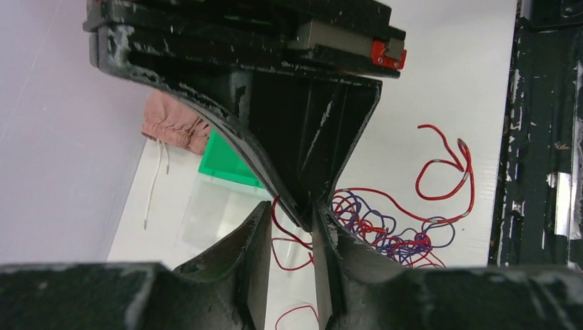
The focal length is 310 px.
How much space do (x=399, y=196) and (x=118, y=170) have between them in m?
0.61

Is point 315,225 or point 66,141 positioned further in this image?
point 66,141

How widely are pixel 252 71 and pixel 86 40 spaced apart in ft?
2.31

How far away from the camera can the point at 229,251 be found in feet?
0.28

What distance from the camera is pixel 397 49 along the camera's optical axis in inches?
4.37

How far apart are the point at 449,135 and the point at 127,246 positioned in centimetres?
64.9

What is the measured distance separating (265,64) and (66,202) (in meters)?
0.70

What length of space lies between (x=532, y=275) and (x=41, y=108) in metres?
0.74

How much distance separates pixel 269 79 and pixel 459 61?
0.42 meters

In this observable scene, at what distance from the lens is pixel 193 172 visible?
2.044 ft

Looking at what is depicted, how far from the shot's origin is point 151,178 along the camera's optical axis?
68.0 centimetres

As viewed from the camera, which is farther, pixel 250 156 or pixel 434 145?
pixel 434 145

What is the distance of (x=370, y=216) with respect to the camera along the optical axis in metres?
0.43

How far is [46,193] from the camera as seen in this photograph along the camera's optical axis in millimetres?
591

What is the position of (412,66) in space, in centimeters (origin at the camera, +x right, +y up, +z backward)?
(18.1, 14.7, -46.0)

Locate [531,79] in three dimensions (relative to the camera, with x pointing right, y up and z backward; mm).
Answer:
(298, 106, -378)

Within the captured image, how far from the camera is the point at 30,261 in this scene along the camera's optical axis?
57.8cm

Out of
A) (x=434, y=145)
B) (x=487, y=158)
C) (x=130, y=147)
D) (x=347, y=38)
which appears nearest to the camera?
(x=347, y=38)

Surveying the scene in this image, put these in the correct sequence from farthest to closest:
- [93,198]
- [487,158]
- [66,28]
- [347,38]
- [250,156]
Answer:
[93,198], [66,28], [487,158], [250,156], [347,38]

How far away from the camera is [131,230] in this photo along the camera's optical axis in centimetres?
66.4

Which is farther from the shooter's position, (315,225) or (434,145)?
(434,145)

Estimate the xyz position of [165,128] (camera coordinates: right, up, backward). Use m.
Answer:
(-0.253, 0.072, -0.623)

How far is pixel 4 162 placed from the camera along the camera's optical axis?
53.7 centimetres
